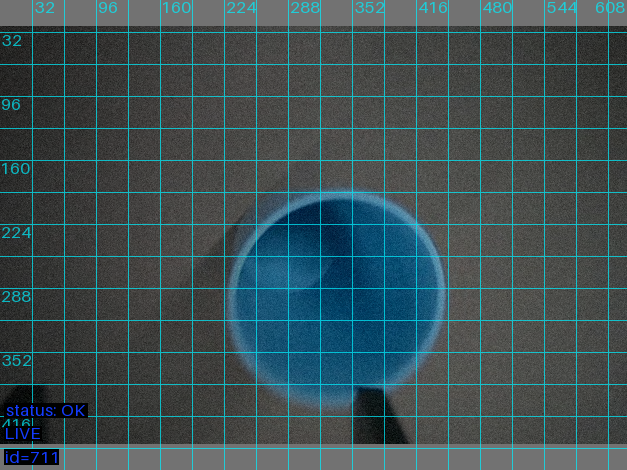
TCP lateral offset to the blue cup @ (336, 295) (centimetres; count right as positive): 5.9
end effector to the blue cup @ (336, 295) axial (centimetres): 15.4
